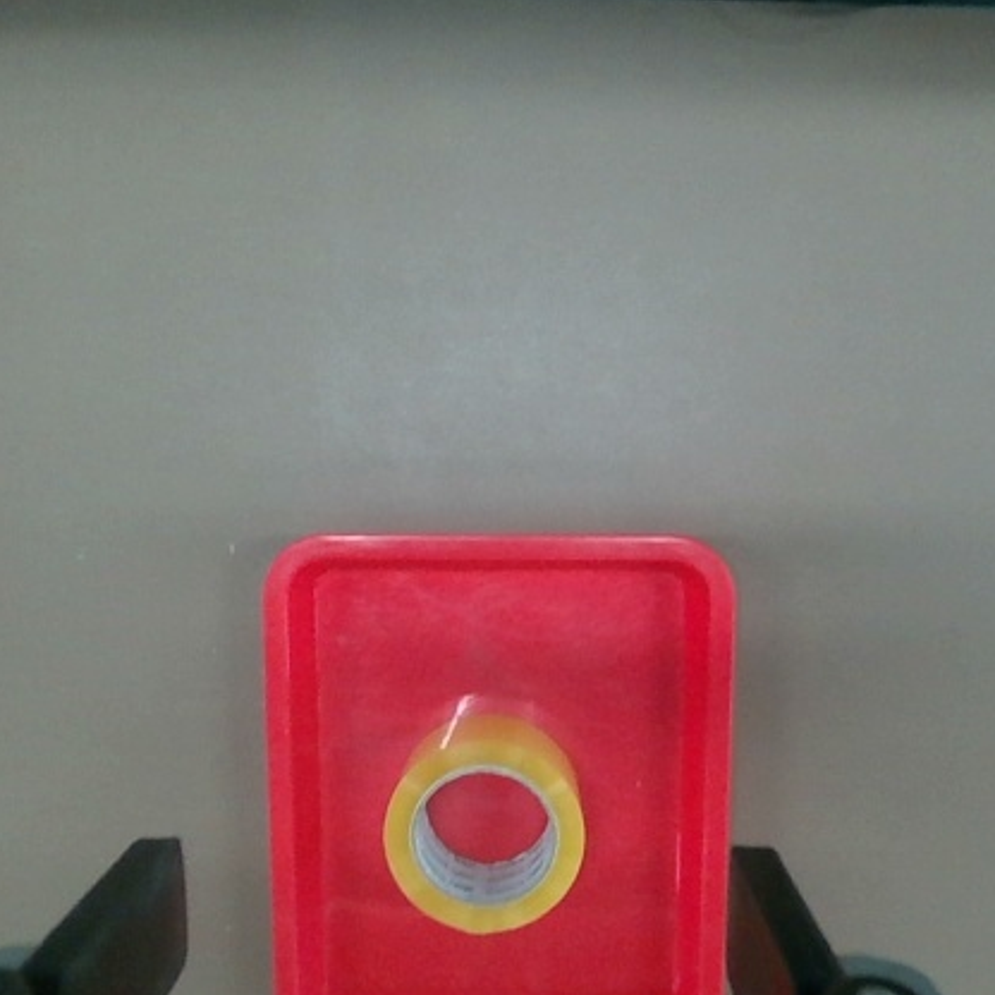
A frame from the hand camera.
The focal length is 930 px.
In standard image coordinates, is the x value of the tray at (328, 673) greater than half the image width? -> no
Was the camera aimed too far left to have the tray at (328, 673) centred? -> no
